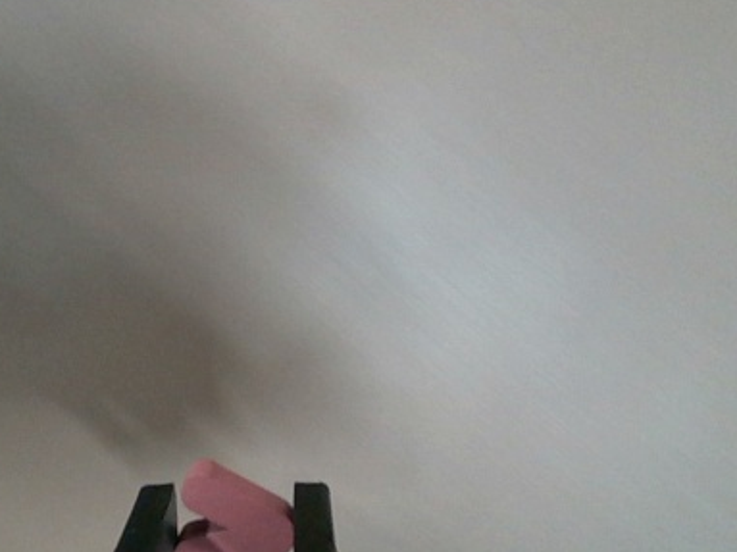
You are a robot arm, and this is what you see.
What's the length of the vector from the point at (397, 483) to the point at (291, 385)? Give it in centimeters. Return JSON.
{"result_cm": 4.3}
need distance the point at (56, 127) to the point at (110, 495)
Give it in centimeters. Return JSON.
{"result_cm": 10.4}
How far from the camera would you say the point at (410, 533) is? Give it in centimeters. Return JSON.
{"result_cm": 22.2}
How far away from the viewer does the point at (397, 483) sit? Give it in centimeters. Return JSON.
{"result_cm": 21.9}
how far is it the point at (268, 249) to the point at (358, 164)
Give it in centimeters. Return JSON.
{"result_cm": 3.4}
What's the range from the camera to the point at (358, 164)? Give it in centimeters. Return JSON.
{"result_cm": 20.4}
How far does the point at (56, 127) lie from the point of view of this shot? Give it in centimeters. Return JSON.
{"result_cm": 19.1}
